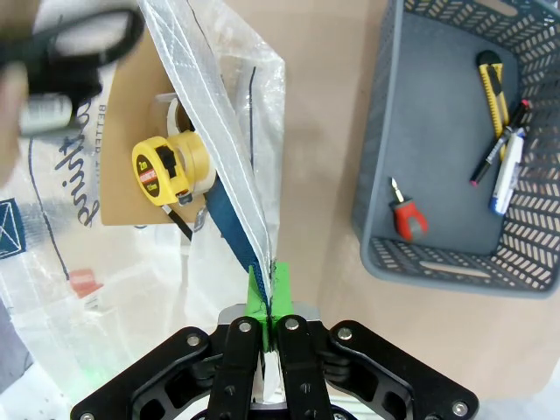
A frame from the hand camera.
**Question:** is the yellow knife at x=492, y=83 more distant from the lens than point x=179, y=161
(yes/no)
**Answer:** Yes

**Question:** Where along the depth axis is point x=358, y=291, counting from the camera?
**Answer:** 38.0 cm

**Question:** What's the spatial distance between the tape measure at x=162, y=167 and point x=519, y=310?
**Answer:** 51.4 cm

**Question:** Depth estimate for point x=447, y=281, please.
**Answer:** 26.8 cm

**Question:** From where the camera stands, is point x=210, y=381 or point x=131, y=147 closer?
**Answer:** Point x=210, y=381

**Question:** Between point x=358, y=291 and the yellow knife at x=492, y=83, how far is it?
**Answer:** 32.6 cm

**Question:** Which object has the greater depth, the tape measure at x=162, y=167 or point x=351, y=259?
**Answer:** Point x=351, y=259

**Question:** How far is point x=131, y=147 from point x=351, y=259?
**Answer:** 27.1 cm

